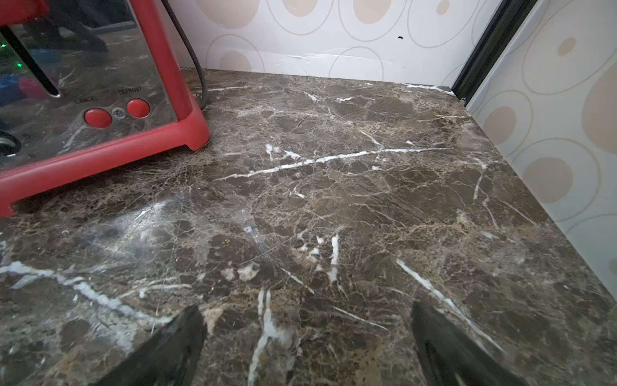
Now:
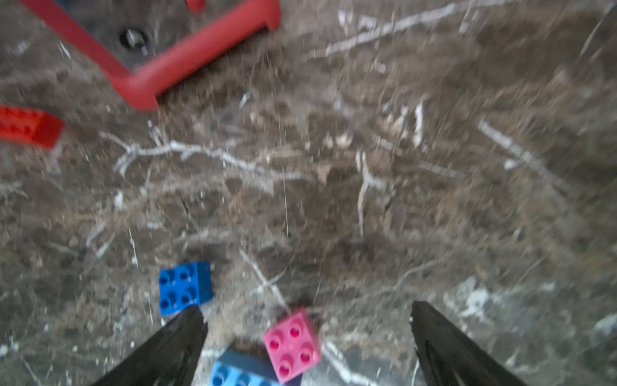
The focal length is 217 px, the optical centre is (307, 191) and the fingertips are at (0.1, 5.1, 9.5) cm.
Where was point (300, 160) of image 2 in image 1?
[185, 297]
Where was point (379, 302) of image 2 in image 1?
out of view
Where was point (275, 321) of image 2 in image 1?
out of view
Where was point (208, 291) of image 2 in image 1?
out of view
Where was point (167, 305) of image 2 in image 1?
out of view
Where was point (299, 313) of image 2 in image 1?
out of view
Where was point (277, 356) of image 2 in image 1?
out of view
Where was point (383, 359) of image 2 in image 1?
out of view
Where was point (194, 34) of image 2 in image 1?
[94, 147]
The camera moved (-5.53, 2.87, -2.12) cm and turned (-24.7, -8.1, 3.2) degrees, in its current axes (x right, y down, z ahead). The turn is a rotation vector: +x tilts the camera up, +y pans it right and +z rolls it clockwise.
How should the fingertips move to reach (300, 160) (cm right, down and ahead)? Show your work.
Match in image 1: (185, 297)
Lens distortion: small
Without the rotation = (185, 297) rotated by (24.7, 8.1, -3.2) degrees = (235, 198)
Disparity in x = 235 - 300 = -65 px
Pixels from centre = 235 - 307 = -72 px
Depth = (focal length * move right - pixels from centre * move ahead) / disparity = (217 * (-5.53) - (-72) * (-2.12)) / (-65) = (-1200.01 - 152.64) / (-65) = -1352.65 / (-65) = 20.8 cm
Right of the camera ≈ -0.6 cm
Down from the camera ≈ -2.8 cm
From the fingertips = (right, down, depth) - fingertips = (-0.6, -2.8, 20.8) - (0.1, 5.1, 9.5) = (-0.7, -7.9, 11.3) cm
Between the fingers? no
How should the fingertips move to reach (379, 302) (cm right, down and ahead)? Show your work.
Match in image 1: out of view, so can't triangulate
Depth by eye ≈ 17.3 cm
Right of the camera ≈ 5.8 cm
Down from the camera ≈ 8.2 cm
From the fingertips = (right, down, depth) - fingertips = (5.8, 8.2, 17.3) - (0.1, 5.1, 9.5) = (5.7, 3.1, 7.8) cm
Between the fingers? no
